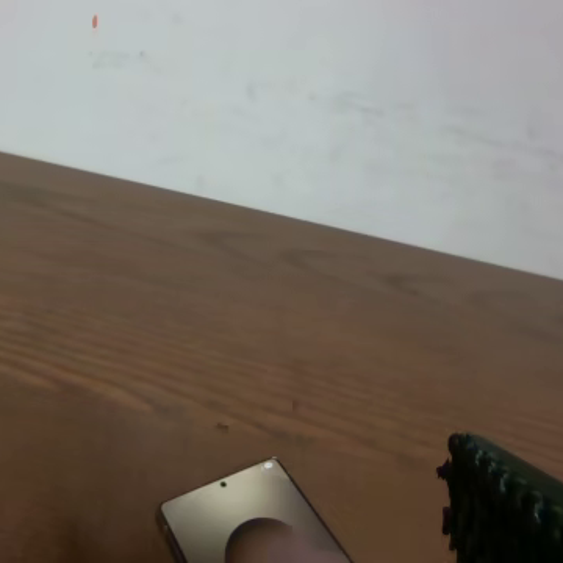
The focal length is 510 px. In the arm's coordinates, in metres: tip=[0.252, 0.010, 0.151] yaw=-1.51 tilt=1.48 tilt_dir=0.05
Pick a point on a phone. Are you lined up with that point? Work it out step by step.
Phone: at (243, 521)
Where the gripper would land if it went straight down: below the picture
Offset right in the picture ≈ 0.044 m
Offset up in the picture ≈ 0.092 m
Picture right, in the arm's axes = (cos(yaw), sin(yaw)) = (cos(-1.51), sin(-1.51)) = (0.061, -0.998)
Picture up, in the arm's axes = (-sin(yaw), cos(yaw)) = (0.998, 0.061)
Move = offset right * picture right + offset up * picture up = 0.044 * (0.061, -0.998) + 0.092 * (0.998, 0.061) = (0.095, -0.038) m
Target = tip + move = (0.252, 0.010) + (0.095, -0.038) = (0.347, -0.028) m
Length of the move = sqrt(0.095^2 + (-0.038)^2) = 0.102 m
Lined up (within 0.02 m)? 0.102 >= 0.02, so no
